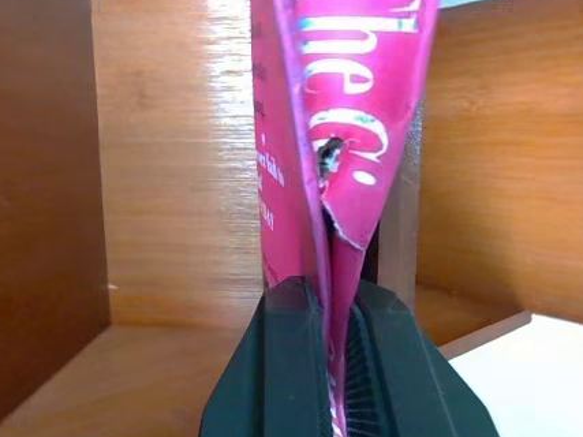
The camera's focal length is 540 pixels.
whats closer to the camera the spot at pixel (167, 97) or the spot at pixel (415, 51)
The spot at pixel (415, 51) sits closer.
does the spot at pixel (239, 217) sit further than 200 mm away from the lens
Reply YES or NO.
YES.
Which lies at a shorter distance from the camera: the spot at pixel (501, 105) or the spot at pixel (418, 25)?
Going with the spot at pixel (418, 25).
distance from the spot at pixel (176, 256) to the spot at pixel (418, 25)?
Estimated: 212 mm.
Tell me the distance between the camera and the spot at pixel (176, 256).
Looks like 273 mm.
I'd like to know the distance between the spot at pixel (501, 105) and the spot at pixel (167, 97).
It comes to 176 mm.
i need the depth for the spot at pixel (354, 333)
78 mm or so.
